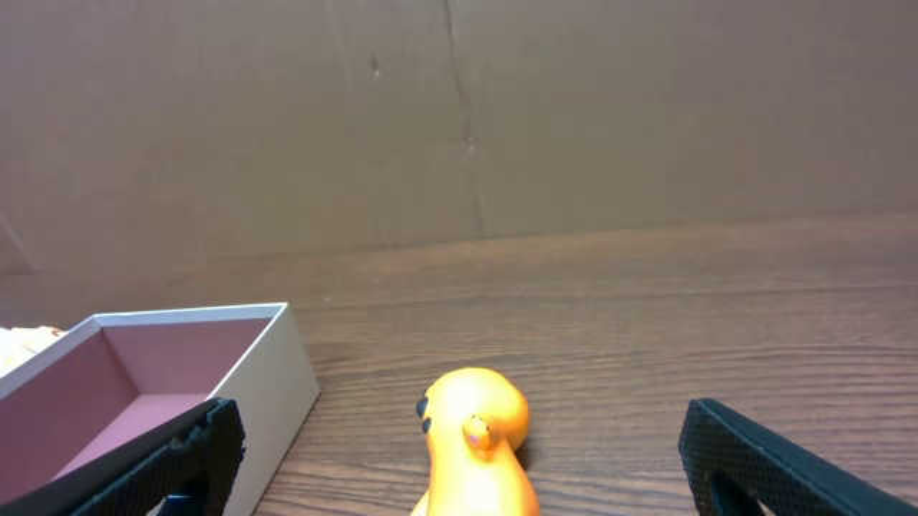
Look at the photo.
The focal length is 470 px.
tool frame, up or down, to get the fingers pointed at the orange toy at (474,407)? down
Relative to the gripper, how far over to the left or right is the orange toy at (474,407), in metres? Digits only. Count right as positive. 0.011
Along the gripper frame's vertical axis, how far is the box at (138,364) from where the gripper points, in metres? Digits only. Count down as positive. 0.186
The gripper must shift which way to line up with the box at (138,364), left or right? left
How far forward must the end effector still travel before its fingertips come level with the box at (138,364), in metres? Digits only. 0.257
